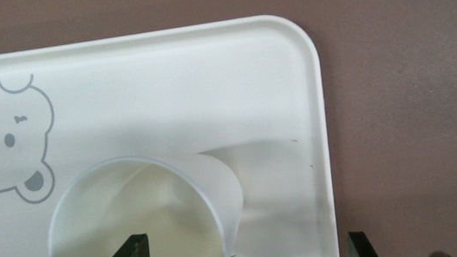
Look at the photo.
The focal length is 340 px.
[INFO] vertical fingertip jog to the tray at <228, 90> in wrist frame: up: 0.070 meters
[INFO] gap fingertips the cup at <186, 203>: 0.070 meters
